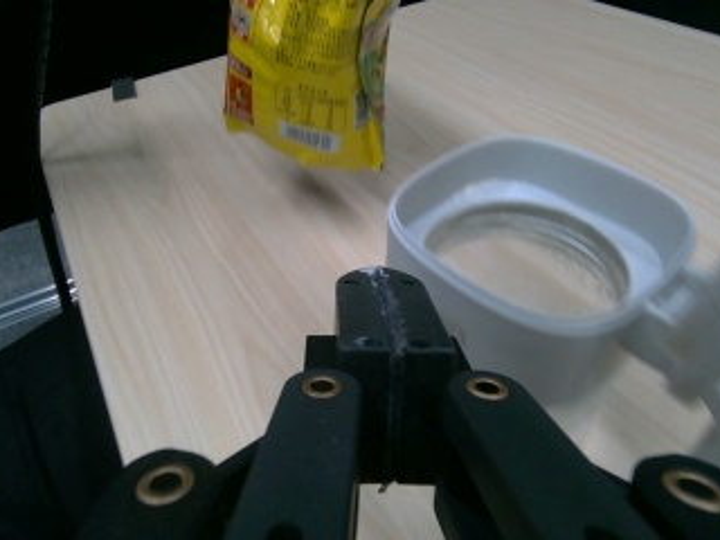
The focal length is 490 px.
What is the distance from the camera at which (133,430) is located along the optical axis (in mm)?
207

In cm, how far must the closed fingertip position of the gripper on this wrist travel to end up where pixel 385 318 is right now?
2.6

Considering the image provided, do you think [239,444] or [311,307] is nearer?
[239,444]

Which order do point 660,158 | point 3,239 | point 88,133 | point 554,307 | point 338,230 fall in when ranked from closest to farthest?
point 554,307 → point 338,230 → point 660,158 → point 88,133 → point 3,239

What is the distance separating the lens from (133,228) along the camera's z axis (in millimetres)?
306

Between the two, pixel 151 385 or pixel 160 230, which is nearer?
pixel 151 385

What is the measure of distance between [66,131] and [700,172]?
1.574 ft

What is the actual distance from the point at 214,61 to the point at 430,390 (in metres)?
0.500

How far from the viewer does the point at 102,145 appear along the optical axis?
38.1 cm

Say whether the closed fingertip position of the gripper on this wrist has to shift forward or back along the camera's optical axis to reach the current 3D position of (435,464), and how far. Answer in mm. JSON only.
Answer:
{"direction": "back", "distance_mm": 35}

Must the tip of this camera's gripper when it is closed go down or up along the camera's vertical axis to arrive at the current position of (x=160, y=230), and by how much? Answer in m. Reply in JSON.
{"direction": "up", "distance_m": 0.032}

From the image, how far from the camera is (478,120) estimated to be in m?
0.389

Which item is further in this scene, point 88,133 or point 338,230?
point 88,133

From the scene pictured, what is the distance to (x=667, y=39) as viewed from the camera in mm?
487

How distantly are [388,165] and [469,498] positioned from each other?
0.976 ft

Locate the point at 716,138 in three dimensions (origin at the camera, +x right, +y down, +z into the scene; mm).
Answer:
(250, -93, 361)

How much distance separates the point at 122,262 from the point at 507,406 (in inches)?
10.65

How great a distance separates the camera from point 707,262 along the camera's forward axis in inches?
10.78

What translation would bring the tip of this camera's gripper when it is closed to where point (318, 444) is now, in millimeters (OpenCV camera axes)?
(-6, 14, -54)

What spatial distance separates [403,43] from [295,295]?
35.8 centimetres

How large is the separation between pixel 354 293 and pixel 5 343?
121.8 centimetres

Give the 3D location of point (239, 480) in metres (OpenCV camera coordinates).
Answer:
(-0.015, 0.027, 0.061)

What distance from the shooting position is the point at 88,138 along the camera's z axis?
15.35 inches

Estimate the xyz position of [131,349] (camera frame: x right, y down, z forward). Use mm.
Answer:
(-115, 40, 238)

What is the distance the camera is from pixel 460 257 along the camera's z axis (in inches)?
11.00

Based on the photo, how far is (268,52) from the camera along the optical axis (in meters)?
0.238

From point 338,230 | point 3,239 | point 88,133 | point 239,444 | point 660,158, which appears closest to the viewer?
point 239,444
